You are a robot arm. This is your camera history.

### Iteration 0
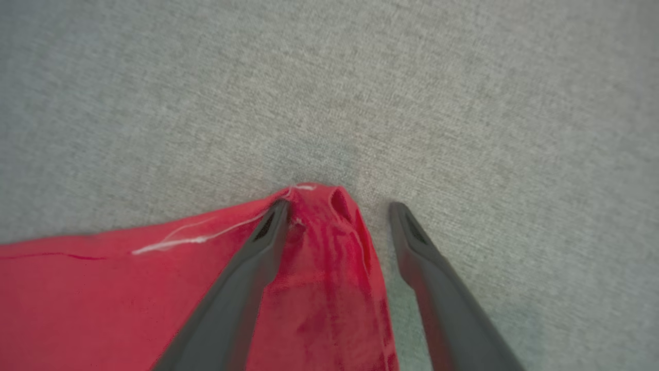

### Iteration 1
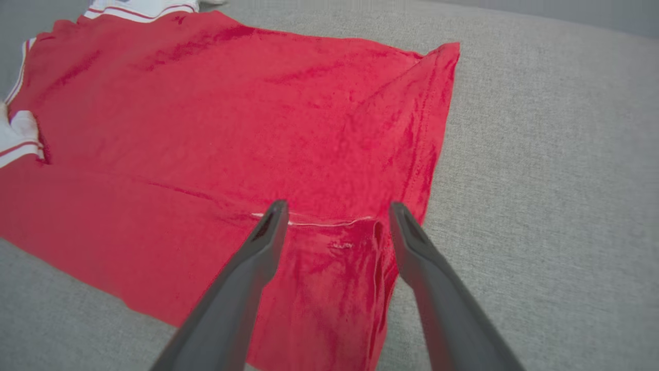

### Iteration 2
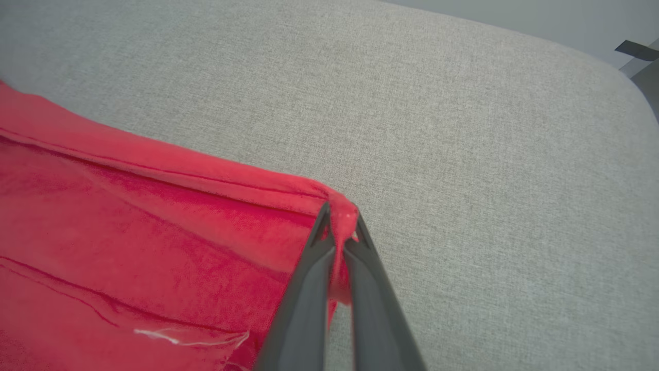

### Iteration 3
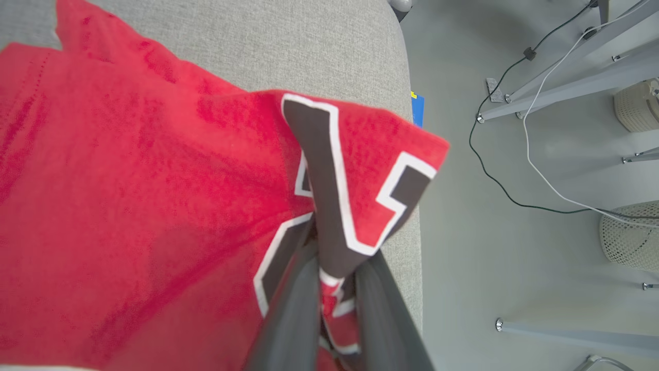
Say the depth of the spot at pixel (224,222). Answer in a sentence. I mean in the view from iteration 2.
The image puts the spot at pixel (224,222) at a depth of 6.4 in.

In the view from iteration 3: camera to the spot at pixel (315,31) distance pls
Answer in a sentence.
The distance from the camera to the spot at pixel (315,31) comes out to 9.0 in.

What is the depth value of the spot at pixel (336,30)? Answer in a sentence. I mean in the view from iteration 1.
The estimated depth of the spot at pixel (336,30) from the camera is 9.7 in.

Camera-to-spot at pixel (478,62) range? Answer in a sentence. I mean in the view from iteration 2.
The spot at pixel (478,62) has a depth from the camera of 9.3 in.

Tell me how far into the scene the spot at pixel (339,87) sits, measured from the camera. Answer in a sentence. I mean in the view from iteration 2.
By my estimate, the spot at pixel (339,87) is 8.4 in from the camera.

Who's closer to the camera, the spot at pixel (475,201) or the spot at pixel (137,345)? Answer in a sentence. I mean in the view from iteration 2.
Weighing the spot at pixel (475,201) against the spot at pixel (137,345) for camera distance, the nearer is the spot at pixel (137,345).

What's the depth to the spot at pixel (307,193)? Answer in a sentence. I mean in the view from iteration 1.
The spot at pixel (307,193) is at a depth of 6.7 in.

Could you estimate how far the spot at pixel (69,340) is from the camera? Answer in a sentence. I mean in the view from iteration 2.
In camera coordinates, the spot at pixel (69,340) has a depth of 5.4 in.

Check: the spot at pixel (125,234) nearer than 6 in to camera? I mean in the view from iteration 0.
Yes

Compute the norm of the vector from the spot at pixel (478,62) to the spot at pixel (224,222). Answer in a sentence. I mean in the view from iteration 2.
The spot at pixel (478,62) and the spot at pixel (224,222) sit about 10.3 in from each other.

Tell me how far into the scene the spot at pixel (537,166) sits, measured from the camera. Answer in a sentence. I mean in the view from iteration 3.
The spot at pixel (537,166) appears at a camera distance of 44.0 in.

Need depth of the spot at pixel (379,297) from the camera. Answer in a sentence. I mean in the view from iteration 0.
The distance between the lens and the spot at pixel (379,297) is 3.8 in.

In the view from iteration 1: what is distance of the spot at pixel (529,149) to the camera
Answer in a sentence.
Measured from the camera, the spot at pixel (529,149) is 6.9 in away.

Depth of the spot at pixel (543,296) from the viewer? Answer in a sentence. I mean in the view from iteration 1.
The distance from the camera to the spot at pixel (543,296) is 5.5 in.

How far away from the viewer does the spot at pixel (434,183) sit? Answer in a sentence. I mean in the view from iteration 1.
The spot at pixel (434,183) has a depth from the camera of 6.6 in.

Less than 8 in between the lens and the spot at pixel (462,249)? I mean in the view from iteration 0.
Yes

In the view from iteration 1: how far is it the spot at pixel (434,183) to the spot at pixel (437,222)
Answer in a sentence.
A string stretched from the spot at pixel (434,183) to the spot at pixel (437,222) would measure 1.0 in.

